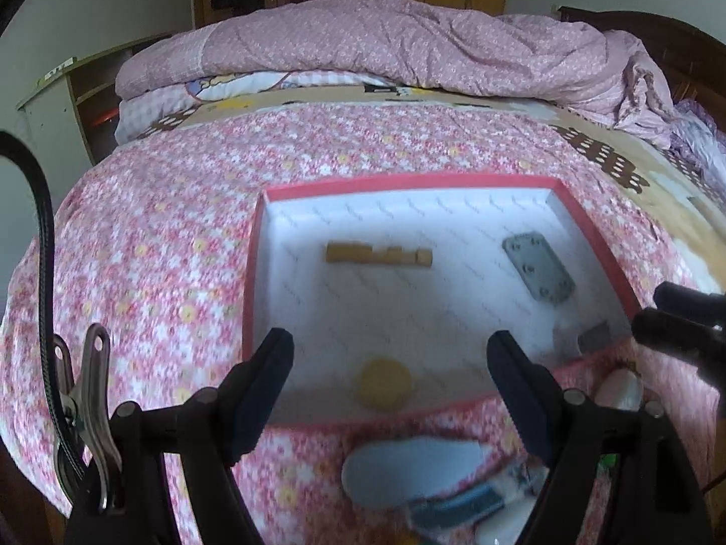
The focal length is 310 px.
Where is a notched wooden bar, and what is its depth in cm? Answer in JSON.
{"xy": [379, 254], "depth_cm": 22.1}
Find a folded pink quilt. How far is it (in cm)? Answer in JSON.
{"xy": [401, 44], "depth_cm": 61.1}
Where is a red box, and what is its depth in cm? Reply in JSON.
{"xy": [411, 188], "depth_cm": 25.8}
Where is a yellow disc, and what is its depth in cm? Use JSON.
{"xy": [385, 383], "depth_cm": 16.4}
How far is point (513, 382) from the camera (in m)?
0.088
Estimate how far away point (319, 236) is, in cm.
23.8
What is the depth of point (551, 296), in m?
0.218
